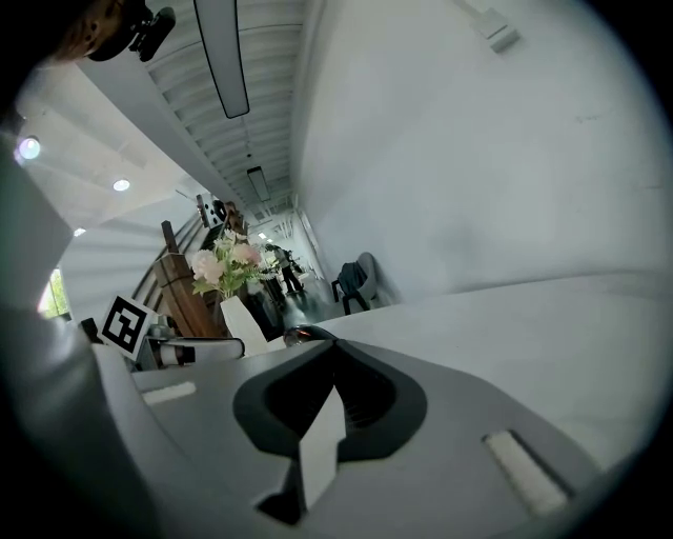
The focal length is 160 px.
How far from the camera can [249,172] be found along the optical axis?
1.763 metres

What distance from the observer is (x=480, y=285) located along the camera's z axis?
1.530 ft

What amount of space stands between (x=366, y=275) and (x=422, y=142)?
0.998 metres

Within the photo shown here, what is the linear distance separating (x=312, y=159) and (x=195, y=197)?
470.9cm

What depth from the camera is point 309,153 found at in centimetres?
145.3

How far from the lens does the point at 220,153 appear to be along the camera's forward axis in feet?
4.862

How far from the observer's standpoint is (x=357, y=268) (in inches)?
52.34

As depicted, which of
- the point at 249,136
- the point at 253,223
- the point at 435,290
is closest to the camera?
the point at 435,290

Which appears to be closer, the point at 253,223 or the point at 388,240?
the point at 388,240

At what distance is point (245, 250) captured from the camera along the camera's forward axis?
13.29 inches

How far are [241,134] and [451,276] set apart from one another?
2374 millimetres

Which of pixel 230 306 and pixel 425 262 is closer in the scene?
pixel 230 306

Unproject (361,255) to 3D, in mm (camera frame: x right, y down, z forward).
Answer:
(200, -70, 1308)

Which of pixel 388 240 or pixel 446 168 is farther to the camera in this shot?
pixel 388 240

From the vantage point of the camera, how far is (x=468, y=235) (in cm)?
45.3

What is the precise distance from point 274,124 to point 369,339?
232.4 cm

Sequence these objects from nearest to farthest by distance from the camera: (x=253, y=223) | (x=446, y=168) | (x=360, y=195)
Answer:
1. (x=446, y=168)
2. (x=360, y=195)
3. (x=253, y=223)

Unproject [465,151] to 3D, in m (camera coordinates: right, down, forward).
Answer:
(0.380, -0.334, 0.335)

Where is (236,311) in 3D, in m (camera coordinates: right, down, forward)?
(-0.252, 0.118, 0.350)

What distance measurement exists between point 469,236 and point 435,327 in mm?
378

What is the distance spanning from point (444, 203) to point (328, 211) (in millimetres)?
1312

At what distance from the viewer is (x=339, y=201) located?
52.12 inches

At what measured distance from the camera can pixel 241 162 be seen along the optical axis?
1.881 meters
